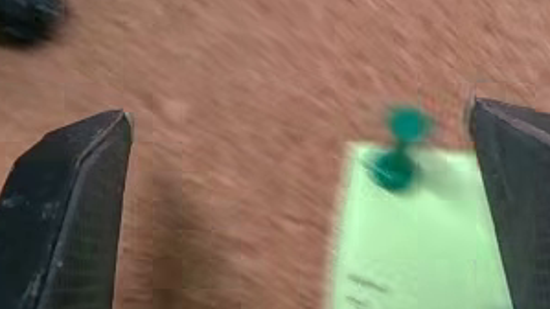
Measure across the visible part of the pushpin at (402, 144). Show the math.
Real span ≈ 1.4 cm
Endpoints: (386, 190), (415, 108)
Apparent span = sqrt((415 - 386)^2 + (190 - 108)^2) = 87 px
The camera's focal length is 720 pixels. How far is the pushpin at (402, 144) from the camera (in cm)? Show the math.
Depth = focal length * real span / apparent span = 720 * 1.4 / 87 = 11.6 cm
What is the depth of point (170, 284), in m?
0.104
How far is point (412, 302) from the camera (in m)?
0.098
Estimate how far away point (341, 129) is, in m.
0.118
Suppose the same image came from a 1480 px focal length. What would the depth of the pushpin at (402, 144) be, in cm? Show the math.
Depth = focal length * real span / apparent span = 1480 * 1.4 / 87 = 23.8 cm
